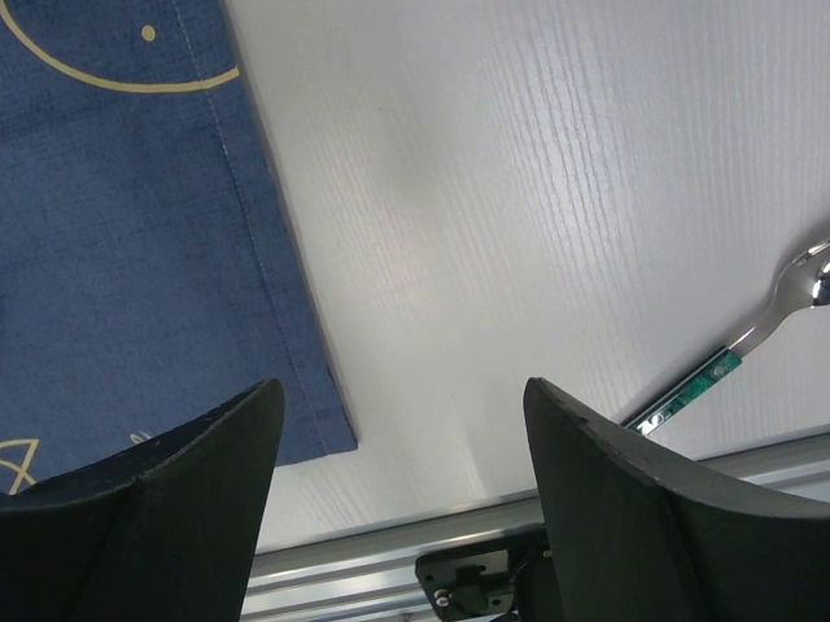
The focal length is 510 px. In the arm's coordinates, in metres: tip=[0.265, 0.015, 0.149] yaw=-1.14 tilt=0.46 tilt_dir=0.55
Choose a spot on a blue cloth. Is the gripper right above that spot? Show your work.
Blue cloth: pixel (153, 297)
Going straight down, the gripper lands at: (419, 250)
Error right in the picture: about -0.152 m
Error up in the picture: about -0.031 m
Picture right, in the arm's axes = (cos(yaw), sin(yaw)) = (cos(-1.14), sin(-1.14)) = (0.418, -0.909)
Picture up, in the arm's axes = (-sin(yaw), cos(yaw)) = (0.909, 0.418)
Move = error right * picture right + error up * picture up = -0.152 * (0.418, -0.909) + (-0.031) * (0.909, 0.418) = (-0.092, 0.125) m
New position = tip + move = (0.265, 0.015) + (-0.092, 0.125) = (0.173, 0.140) m
Distance to move = sqrt((-0.092)^2 + 0.125^2) = 0.155 m
Lined up (within 0.02 m)? 0.155 >= 0.02, so no
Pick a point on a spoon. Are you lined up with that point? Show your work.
Spoon: pixel (802, 285)
Going straight down, the gripper lands at: (419, 250)
Error right in the picture: about 0.199 m
Error up in the picture: about -0.011 m
Picture right, in the arm's axes = (cos(yaw), sin(yaw)) = (cos(-1.14), sin(-1.14)) = (0.418, -0.909)
Picture up, in the arm's axes = (-sin(yaw), cos(yaw)) = (0.909, 0.418)
Move = error right * picture right + error up * picture up = 0.199 * (0.418, -0.909) + (-0.011) * (0.909, 0.418) = (0.073, -0.185) m
New position = tip + move = (0.265, 0.015) + (0.073, -0.185) = (0.338, -0.170) m
Distance to move = sqrt(0.073^2 + (-0.185)^2) = 0.199 m
Lined up (within 0.02 m)? 0.199 >= 0.02, so no
